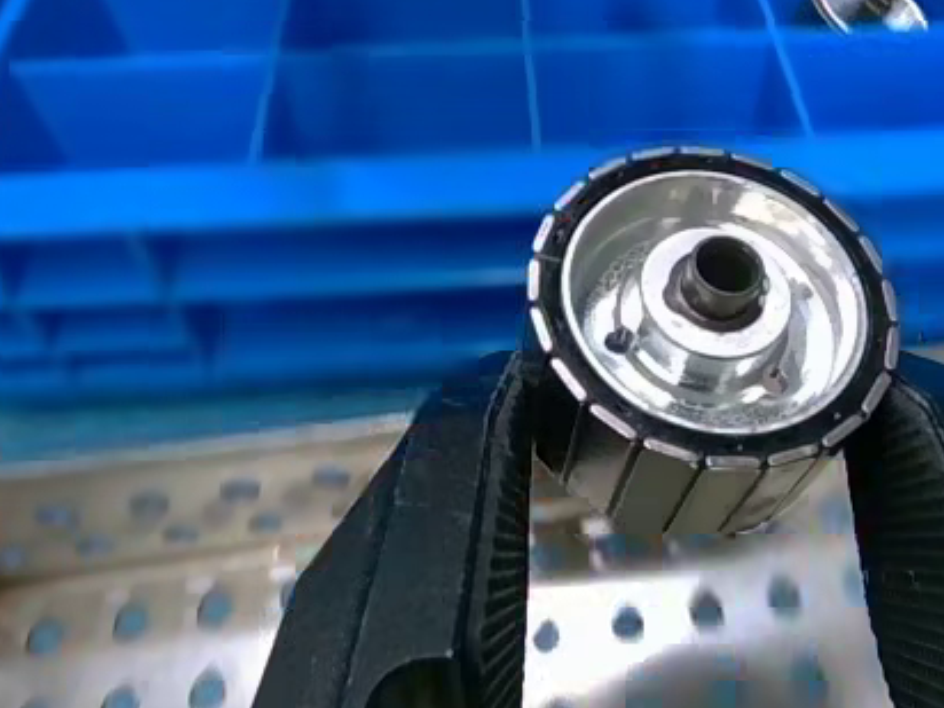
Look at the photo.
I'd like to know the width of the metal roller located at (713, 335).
about 3 cm
